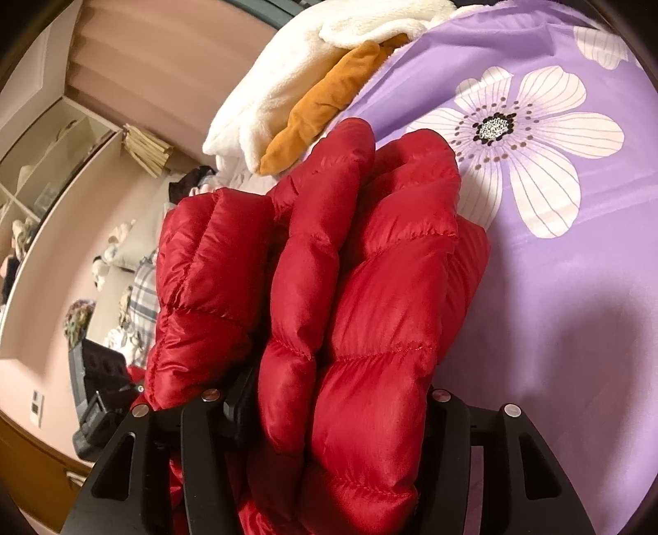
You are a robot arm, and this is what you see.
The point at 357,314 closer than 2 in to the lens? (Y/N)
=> N
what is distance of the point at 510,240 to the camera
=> 4.9 in, roughly.
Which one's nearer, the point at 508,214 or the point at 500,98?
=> The point at 508,214.
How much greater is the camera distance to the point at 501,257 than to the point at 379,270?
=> Roughly 1.6 in.
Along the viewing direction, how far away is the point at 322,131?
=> The depth is 13.9 in.
